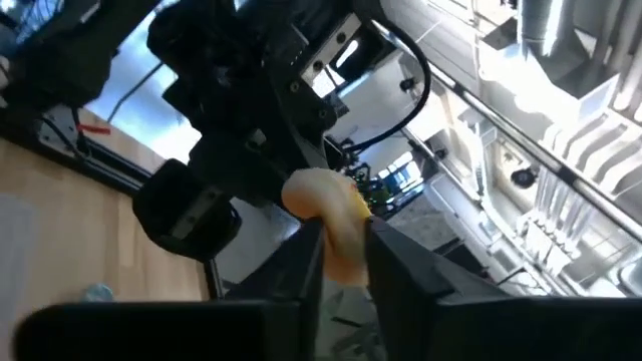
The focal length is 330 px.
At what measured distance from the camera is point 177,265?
58.7 cm

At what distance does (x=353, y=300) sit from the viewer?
12.274 feet

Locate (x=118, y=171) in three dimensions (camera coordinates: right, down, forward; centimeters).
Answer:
(-36.0, -1.6, 58.3)

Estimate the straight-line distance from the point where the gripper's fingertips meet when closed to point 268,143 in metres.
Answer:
0.09

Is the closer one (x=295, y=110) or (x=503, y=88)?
(x=295, y=110)

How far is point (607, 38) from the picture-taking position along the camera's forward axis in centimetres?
236.0

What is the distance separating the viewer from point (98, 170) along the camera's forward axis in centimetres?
53.5

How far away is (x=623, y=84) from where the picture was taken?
8.158ft

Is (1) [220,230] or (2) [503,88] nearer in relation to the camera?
(1) [220,230]

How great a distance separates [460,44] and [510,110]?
0.98 m

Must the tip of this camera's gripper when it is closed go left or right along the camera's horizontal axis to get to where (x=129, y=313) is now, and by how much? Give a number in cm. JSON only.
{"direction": "left", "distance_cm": 3.1}

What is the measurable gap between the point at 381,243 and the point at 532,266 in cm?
535.8

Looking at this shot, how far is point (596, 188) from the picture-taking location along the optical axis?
2.88 m

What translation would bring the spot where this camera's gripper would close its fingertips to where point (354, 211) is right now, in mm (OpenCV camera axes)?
(1, -8, 2)

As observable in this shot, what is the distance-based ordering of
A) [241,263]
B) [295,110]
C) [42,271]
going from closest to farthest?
[295,110] → [42,271] → [241,263]

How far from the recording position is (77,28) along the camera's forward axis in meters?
0.41

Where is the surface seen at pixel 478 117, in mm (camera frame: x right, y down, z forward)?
(2023, -802, 4156)

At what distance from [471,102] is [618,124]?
137.2 centimetres

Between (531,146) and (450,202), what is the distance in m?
1.82

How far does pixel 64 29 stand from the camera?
40.1 centimetres

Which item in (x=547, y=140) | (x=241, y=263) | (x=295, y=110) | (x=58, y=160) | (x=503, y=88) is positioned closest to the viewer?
(x=295, y=110)

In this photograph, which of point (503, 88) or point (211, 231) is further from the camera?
point (503, 88)

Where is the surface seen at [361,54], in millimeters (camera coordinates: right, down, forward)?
(26, -79, 205)

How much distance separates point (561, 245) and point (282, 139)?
489.9 centimetres

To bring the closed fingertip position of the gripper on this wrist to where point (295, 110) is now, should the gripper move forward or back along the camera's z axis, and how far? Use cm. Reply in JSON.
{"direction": "forward", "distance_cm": 6.4}

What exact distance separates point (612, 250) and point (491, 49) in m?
2.45

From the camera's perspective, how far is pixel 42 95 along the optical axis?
17.14 inches
